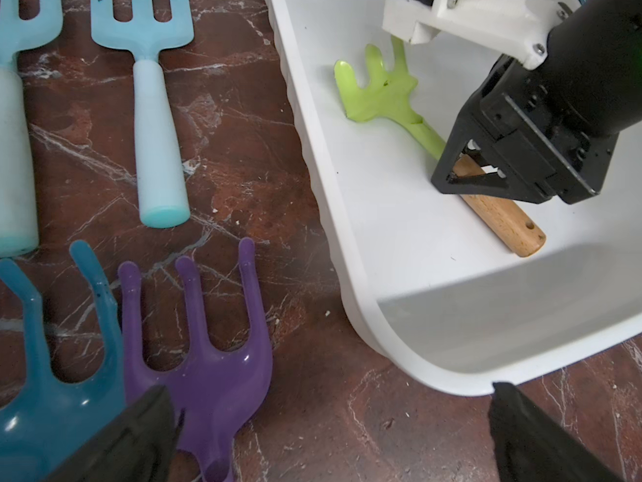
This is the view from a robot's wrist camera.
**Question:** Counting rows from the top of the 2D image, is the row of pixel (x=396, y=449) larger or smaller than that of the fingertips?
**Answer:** larger

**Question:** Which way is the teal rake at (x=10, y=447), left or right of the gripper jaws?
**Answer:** left

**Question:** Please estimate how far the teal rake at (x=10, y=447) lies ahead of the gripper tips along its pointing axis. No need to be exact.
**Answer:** 2 cm

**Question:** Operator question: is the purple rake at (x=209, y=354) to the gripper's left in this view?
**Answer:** yes

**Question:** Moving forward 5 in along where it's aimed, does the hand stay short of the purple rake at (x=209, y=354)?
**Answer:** no

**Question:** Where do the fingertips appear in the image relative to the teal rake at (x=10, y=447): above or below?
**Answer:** above

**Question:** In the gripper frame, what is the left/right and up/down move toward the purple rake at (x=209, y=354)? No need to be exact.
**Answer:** left 6 cm and down 5 cm

